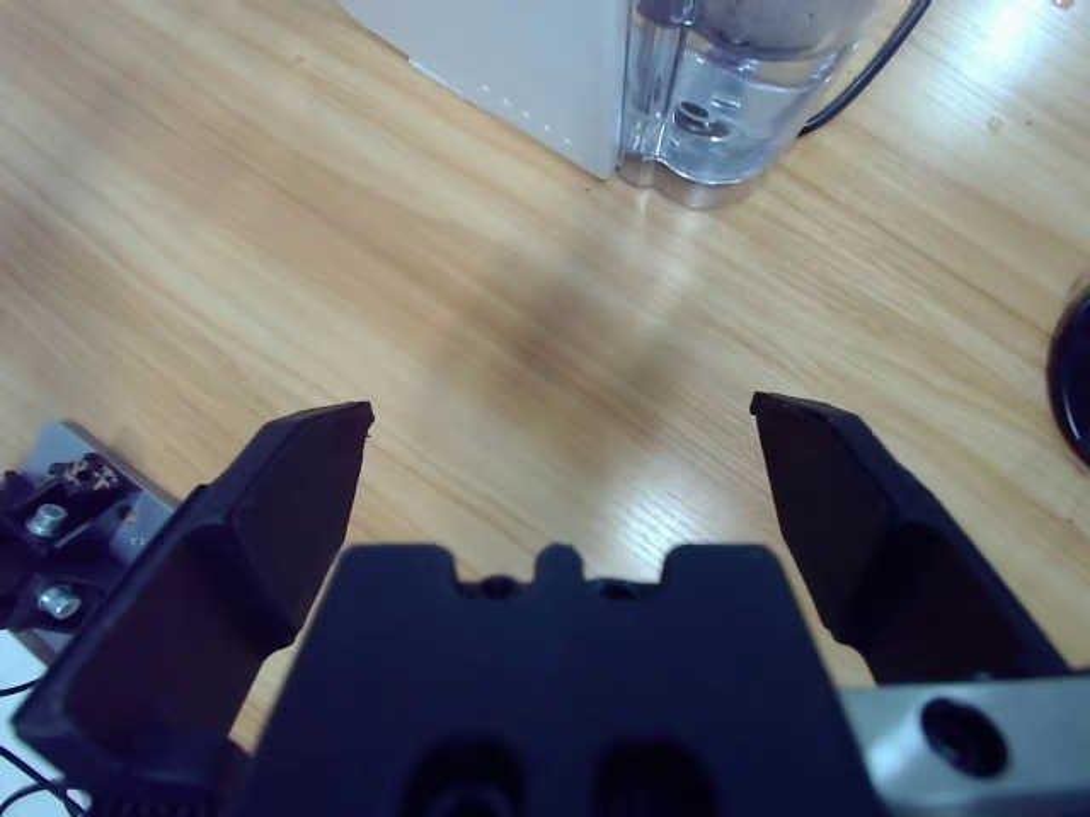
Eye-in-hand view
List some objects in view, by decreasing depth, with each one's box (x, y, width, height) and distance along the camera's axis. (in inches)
- white coffee machine: [342, 0, 533, 206], 7.2 in
- black round object: [921, 698, 87, 80], 1.8 in

